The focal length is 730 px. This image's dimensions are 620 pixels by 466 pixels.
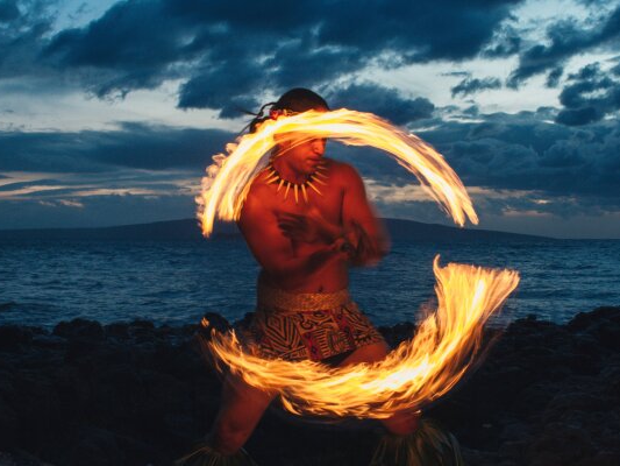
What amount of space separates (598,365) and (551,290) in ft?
67.9

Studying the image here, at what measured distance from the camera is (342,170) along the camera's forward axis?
4451mm

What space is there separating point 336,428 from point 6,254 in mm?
80418

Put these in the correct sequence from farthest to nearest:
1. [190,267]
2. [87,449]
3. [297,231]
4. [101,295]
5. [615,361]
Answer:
[190,267] → [101,295] → [615,361] → [87,449] → [297,231]

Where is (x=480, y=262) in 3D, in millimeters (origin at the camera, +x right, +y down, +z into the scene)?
(13340, 2312, 56898)

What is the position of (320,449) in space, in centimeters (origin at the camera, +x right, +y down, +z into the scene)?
(9, 190, 645)

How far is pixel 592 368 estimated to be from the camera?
9.40 meters

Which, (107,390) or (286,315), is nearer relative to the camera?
(286,315)

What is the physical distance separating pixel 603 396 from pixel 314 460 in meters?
2.99

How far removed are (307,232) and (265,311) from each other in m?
0.84

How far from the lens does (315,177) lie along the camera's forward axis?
14.4 ft

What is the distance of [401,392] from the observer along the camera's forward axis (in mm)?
4231

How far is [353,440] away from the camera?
6261 millimetres

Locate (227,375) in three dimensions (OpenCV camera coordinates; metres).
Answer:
(-0.50, 0.86, 4.40)

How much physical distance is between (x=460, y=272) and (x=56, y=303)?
24552mm

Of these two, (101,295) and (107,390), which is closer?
(107,390)

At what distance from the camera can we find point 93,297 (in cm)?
2888

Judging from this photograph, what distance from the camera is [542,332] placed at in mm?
12091

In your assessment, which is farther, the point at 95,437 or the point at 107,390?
the point at 107,390

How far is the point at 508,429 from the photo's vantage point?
6879mm

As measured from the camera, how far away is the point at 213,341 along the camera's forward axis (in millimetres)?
4373

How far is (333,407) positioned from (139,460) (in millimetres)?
2874

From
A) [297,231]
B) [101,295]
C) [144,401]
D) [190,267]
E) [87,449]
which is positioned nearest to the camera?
[297,231]
